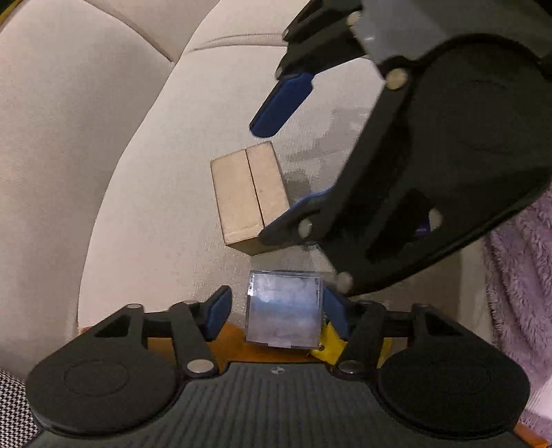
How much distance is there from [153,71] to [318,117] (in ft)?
0.941

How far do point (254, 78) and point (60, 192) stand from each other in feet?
0.896

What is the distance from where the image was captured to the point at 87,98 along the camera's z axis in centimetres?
23.5

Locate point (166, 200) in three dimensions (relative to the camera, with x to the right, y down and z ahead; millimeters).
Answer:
(-104, -27, 224)

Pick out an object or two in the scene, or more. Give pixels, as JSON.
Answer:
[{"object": "clear plastic case", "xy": [284, 308]}]

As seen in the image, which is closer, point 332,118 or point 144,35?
point 332,118

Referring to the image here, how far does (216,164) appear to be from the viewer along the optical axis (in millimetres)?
139

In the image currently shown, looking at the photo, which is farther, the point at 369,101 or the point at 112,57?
the point at 112,57

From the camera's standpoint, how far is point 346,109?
0.200 meters

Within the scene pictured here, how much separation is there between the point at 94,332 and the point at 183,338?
1.27 inches

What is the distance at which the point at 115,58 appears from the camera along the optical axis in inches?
9.65

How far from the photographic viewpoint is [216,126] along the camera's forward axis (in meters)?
0.227

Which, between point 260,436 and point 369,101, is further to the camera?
point 369,101

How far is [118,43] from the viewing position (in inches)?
9.44

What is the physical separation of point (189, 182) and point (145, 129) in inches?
4.53

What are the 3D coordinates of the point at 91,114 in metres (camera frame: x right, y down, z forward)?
(-0.247, -0.151, 0.248)

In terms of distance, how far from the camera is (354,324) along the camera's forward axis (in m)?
0.088

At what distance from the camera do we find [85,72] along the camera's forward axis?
0.714ft
